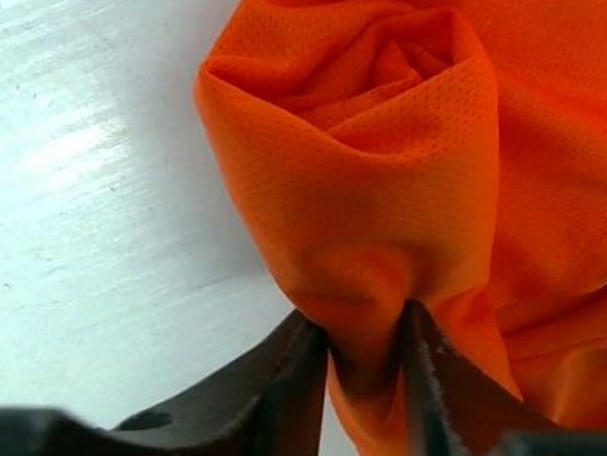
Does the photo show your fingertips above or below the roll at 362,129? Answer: below
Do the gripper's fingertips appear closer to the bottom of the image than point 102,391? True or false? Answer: false
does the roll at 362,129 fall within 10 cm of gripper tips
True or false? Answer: true
